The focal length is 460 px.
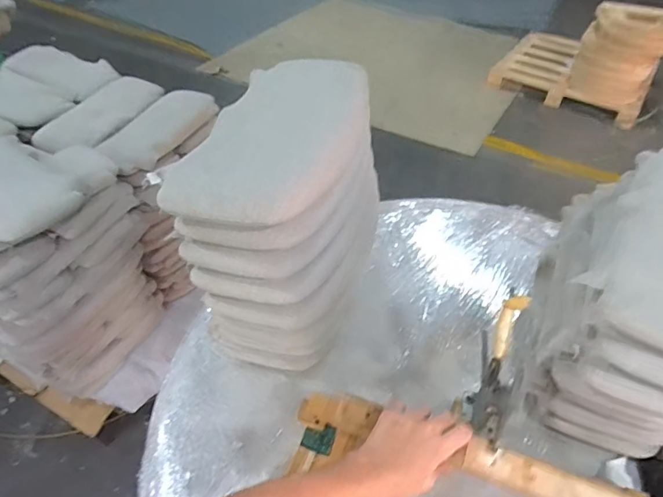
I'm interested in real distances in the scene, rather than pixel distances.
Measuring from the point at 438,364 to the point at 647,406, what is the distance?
350 mm

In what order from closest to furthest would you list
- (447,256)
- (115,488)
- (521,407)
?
(521,407)
(447,256)
(115,488)

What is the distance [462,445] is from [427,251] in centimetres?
59.6

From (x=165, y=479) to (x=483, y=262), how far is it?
0.791 metres

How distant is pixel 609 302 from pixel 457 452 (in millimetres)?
263

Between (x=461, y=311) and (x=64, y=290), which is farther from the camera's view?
(x=64, y=290)

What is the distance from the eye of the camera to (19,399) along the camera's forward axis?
168.5 cm

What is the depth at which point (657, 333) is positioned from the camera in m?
0.532

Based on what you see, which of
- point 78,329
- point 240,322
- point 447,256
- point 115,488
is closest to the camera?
point 240,322

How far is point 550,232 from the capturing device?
3.752 feet

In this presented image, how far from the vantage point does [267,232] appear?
577 millimetres

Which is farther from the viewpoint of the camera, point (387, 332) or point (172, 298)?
point (172, 298)

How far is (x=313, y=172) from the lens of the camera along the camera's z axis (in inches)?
22.93

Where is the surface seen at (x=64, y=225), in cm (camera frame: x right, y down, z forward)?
(-67.6, -5.8, 115.6)

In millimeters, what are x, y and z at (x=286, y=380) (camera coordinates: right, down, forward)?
(-82, 241, 836)

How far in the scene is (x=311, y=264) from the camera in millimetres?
682

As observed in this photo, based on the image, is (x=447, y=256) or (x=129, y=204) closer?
(x=447, y=256)

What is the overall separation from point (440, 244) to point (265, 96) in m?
0.578

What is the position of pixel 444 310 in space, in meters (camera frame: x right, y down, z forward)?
(0.240, 0.132, 0.968)

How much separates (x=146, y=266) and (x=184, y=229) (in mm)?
1020

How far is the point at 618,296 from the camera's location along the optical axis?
554mm

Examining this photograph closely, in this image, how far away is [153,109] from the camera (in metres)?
1.579

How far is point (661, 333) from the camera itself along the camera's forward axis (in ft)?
1.740
